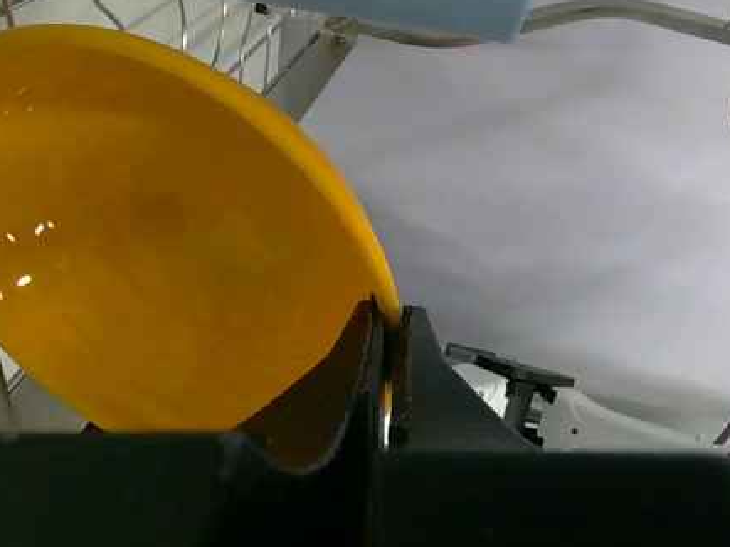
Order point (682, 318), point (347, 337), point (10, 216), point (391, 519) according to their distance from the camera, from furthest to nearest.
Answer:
point (682, 318) → point (10, 216) → point (347, 337) → point (391, 519)

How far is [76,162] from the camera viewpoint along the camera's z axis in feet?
0.578

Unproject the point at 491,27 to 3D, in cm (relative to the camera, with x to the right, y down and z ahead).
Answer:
(3.8, -7.4, 19.2)

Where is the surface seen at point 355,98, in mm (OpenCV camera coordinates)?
(-8, -167, 625)

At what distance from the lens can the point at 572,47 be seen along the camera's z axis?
0.546m

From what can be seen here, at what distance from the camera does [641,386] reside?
2.603ft

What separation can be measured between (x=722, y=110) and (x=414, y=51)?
278mm

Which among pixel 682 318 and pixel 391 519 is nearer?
pixel 391 519

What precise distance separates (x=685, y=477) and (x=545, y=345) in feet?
2.549

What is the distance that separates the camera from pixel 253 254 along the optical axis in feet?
0.614

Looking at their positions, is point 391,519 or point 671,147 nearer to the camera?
point 391,519

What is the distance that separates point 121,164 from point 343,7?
8.3 centimetres

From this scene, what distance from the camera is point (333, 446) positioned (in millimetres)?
72

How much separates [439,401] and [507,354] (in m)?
0.740

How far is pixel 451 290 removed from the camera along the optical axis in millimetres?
754

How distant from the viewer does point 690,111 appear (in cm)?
55.5

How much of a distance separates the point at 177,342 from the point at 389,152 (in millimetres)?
483

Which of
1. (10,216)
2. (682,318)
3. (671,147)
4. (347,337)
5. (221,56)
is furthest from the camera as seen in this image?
(682,318)

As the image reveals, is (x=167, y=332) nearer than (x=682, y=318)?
Yes

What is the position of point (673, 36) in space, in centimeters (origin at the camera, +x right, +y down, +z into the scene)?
(25.8, -19.9, 51.9)

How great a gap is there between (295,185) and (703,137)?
0.528 m

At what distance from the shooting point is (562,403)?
2.026ft

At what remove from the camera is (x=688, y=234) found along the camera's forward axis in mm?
637
